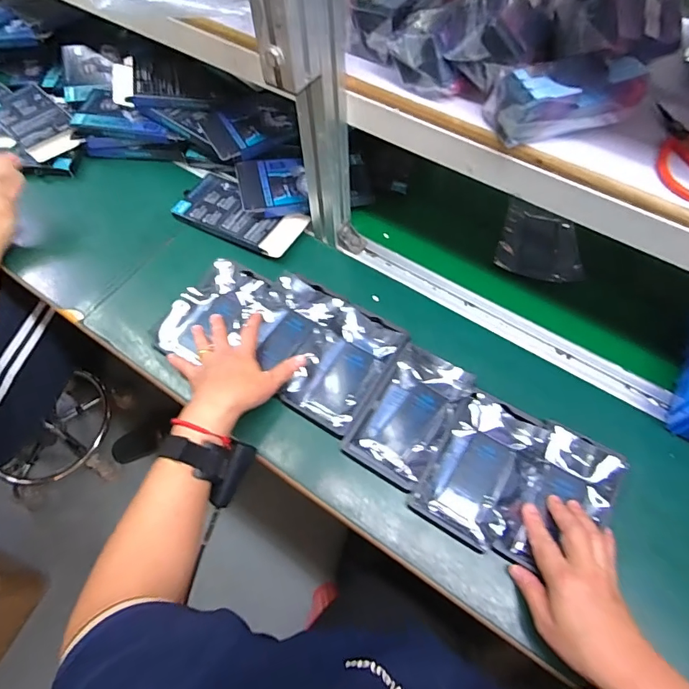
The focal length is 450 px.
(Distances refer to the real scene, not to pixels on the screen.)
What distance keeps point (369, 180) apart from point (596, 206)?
325mm

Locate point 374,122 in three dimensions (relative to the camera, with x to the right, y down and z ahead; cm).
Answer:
(3.2, -24.3, 48.9)

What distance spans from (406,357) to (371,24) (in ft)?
1.162

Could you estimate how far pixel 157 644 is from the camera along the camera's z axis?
0.269 m

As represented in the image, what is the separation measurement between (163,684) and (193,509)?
0.214m

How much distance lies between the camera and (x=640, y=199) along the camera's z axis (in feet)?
1.277

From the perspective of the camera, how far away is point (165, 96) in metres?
0.681

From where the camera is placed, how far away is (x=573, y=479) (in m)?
0.479

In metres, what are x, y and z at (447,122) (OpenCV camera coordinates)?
(0.102, -0.221, 0.442)

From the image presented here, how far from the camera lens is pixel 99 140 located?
0.704 metres

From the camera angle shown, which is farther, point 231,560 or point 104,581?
point 231,560

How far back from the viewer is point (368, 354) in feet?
1.830

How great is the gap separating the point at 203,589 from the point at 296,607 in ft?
0.851

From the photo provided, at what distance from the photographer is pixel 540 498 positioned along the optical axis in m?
0.470

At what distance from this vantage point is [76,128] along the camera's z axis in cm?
70.2

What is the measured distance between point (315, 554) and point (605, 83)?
1.010m

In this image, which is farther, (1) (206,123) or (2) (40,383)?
(2) (40,383)

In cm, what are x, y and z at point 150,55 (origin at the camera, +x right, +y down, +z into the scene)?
(-30.9, -46.2, 71.0)

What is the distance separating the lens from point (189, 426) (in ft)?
1.443

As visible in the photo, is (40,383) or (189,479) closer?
(189,479)

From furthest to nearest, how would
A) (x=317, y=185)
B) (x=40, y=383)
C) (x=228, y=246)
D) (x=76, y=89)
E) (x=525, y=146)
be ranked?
(x=40, y=383), (x=76, y=89), (x=228, y=246), (x=317, y=185), (x=525, y=146)

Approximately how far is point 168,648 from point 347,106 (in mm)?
505

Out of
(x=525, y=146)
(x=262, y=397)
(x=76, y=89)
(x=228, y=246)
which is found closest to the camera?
(x=525, y=146)
